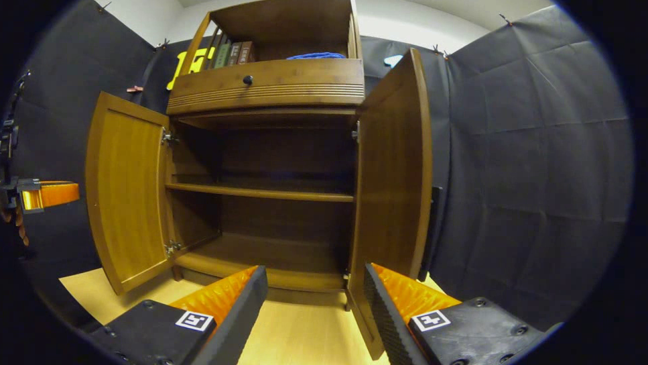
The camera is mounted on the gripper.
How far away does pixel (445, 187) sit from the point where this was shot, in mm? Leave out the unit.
1053
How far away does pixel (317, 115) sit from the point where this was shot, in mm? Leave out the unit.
497
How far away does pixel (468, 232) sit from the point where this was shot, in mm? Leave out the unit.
870
